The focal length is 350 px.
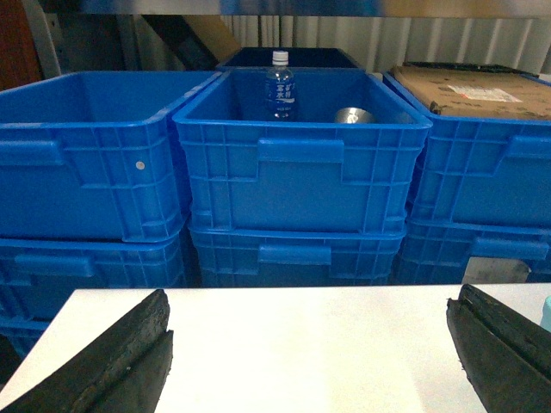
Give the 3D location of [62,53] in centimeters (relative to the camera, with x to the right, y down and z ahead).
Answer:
(-47.5, -34.8, 74.5)

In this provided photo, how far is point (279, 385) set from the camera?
35.0 centimetres

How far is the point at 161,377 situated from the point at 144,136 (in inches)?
13.51

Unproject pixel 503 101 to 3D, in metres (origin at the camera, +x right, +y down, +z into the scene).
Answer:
(0.362, -0.188, 0.574)

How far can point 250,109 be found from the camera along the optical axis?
80.3 centimetres

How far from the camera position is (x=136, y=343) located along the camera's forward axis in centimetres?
8.0

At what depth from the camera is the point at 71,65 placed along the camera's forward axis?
0.78 m

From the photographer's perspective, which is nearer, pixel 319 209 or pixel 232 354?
pixel 232 354

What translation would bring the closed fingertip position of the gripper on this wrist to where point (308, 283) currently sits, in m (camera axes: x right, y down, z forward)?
(0.029, 0.083, 0.440)

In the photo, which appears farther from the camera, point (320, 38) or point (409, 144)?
point (320, 38)

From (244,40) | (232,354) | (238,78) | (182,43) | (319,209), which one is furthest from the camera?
(244,40)

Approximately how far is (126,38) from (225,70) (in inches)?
16.13

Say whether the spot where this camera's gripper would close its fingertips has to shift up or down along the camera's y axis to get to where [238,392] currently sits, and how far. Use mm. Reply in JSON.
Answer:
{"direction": "down", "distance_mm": 152}

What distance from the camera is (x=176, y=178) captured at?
1.531ft

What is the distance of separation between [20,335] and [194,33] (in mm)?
982

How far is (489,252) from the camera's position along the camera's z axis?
0.52 metres

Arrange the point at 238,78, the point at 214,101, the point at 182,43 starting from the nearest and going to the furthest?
the point at 214,101 → the point at 238,78 → the point at 182,43

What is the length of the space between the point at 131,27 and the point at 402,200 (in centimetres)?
91.3

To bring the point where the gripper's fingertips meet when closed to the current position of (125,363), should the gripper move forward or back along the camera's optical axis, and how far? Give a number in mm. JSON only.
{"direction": "back", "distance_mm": 25}

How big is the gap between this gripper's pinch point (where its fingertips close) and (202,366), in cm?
31.5

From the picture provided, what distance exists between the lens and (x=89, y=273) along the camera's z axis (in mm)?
471

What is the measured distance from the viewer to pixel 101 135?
1.266ft

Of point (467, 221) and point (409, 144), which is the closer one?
point (409, 144)

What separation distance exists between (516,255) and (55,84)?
0.83 metres

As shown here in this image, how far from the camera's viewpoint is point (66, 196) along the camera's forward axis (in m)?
0.43

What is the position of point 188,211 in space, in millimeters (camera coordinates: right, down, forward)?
(-139, -6, 511)

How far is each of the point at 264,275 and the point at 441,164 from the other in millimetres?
300
